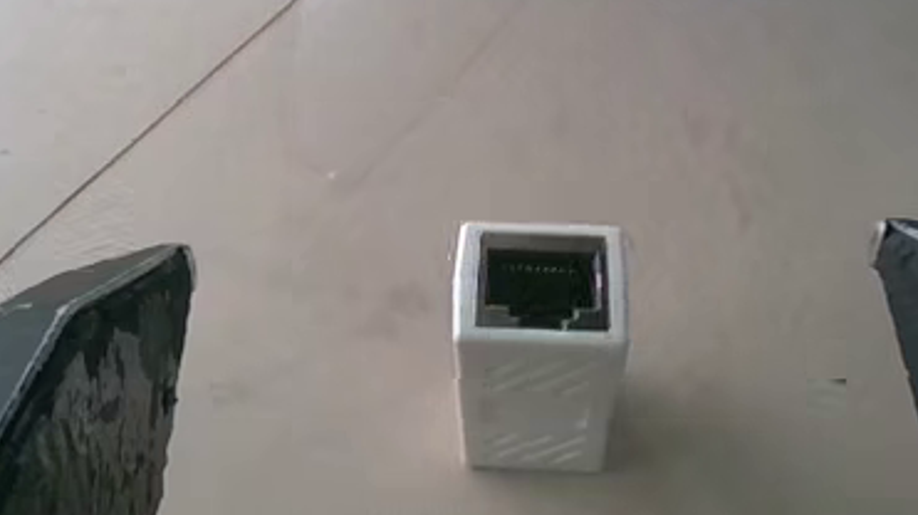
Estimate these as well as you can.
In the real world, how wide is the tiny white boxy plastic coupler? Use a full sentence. The breadth of the tiny white boxy plastic coupler is about 2.0 cm.
